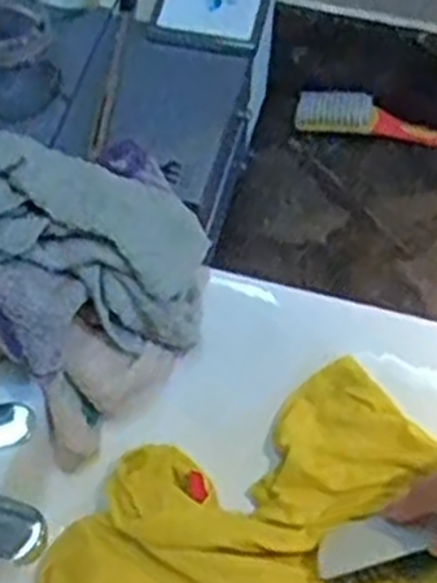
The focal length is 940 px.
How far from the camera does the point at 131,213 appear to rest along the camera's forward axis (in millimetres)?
594

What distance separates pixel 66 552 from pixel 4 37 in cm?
36.8

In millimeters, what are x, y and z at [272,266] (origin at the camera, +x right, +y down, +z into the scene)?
(46, -20, 803)

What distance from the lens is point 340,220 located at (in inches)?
32.67

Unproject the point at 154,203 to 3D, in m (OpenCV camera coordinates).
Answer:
(-0.041, -0.056, 0.612)

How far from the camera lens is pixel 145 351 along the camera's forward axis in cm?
61.7

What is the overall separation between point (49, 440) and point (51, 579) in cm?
8.9

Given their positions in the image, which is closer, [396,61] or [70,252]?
[70,252]

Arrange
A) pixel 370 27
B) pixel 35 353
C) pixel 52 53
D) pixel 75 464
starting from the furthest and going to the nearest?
pixel 370 27
pixel 52 53
pixel 75 464
pixel 35 353

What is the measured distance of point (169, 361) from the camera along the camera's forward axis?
0.628 meters

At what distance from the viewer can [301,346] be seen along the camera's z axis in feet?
2.137

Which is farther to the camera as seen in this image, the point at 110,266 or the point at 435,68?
the point at 435,68

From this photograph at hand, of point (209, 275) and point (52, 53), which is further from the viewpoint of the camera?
point (52, 53)

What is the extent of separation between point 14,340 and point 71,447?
11.3 cm

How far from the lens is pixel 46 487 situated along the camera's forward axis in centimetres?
61.5

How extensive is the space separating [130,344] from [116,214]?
0.277 ft

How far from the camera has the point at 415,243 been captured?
825mm

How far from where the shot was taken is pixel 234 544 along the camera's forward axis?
59.4 cm

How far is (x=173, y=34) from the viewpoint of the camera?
75.4cm

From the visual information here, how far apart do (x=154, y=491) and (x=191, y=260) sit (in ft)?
0.501

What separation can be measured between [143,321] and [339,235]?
27.6cm

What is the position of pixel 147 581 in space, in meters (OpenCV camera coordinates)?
(-0.045, 0.184, 0.589)

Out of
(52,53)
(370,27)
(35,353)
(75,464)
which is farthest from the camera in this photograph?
(370,27)
